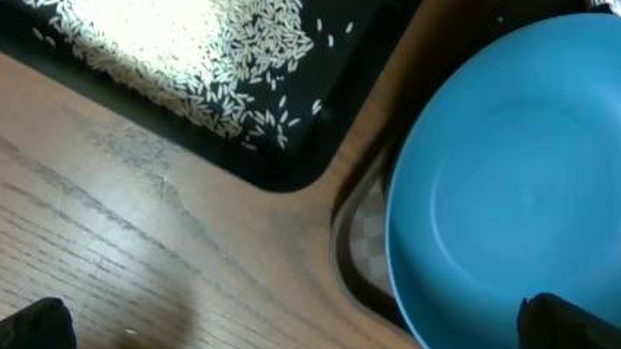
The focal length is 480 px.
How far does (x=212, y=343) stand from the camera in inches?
10.92

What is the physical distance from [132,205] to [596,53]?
267 millimetres

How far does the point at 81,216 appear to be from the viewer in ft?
0.827

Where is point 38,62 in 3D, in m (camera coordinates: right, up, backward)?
(-0.134, 0.056, -0.226)

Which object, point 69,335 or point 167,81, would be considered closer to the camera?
point 69,335

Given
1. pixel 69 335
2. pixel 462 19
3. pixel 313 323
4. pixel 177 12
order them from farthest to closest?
1. pixel 313 323
2. pixel 462 19
3. pixel 177 12
4. pixel 69 335

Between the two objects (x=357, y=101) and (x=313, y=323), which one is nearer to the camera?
(x=357, y=101)

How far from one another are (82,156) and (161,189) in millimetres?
44

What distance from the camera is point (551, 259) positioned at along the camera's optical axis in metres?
0.298

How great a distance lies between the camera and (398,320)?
0.288 meters

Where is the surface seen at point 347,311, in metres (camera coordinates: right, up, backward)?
(0.021, -0.081, -0.287)

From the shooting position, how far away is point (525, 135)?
0.281 metres

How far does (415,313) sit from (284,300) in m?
0.075

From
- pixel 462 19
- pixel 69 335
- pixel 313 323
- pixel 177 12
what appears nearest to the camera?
pixel 69 335

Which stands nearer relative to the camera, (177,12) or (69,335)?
(69,335)

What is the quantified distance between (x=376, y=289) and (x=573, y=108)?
0.516 ft

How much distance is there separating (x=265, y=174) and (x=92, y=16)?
119 millimetres

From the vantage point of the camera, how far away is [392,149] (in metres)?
0.267

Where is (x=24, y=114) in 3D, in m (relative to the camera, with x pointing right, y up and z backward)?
(-0.149, 0.031, -0.238)

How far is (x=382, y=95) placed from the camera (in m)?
0.265

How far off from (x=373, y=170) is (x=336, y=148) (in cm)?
3.1

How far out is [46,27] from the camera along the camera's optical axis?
23.0cm

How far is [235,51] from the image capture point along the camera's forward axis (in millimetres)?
247
